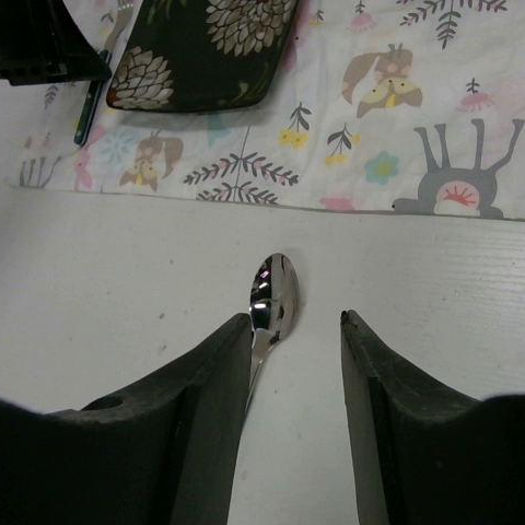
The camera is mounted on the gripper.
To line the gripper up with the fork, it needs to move 9.5 inches left.
